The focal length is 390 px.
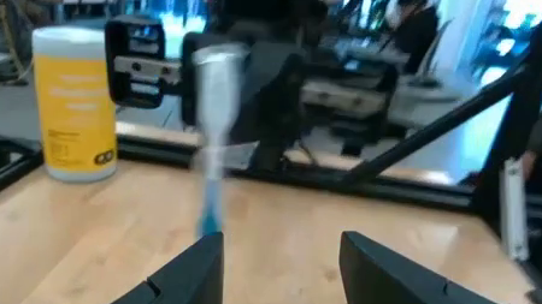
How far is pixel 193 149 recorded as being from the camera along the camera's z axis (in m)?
0.71

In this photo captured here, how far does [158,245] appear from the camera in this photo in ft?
1.51

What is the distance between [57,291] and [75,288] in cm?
1.7

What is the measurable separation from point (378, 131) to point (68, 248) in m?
0.37

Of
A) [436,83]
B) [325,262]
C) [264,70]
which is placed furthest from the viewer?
[436,83]

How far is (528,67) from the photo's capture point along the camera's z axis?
56.9 centimetres

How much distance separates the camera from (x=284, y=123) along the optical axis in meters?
0.23

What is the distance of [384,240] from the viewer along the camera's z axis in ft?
1.79

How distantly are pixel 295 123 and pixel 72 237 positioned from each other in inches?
13.87

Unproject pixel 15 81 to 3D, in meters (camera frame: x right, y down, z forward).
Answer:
(-2.685, -0.747, 3.937)

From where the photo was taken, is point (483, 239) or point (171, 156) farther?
point (171, 156)

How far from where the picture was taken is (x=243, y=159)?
2.194 ft

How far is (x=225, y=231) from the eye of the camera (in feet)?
1.68

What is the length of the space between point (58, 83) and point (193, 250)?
20.18 inches

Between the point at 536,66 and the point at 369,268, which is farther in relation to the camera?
the point at 536,66

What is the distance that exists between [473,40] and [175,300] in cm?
522.7

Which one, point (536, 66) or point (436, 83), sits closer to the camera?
point (536, 66)

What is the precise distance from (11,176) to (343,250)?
0.59 metres

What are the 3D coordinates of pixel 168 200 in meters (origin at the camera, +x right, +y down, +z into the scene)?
(-0.152, 0.071, 0.563)

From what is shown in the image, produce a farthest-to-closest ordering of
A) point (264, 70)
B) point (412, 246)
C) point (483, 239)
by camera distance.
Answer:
point (483, 239), point (412, 246), point (264, 70)

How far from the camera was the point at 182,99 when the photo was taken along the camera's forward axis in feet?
0.80

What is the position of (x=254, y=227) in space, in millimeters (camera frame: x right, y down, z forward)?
(-23, 104, 529)

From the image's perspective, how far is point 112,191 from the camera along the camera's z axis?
56.2 centimetres
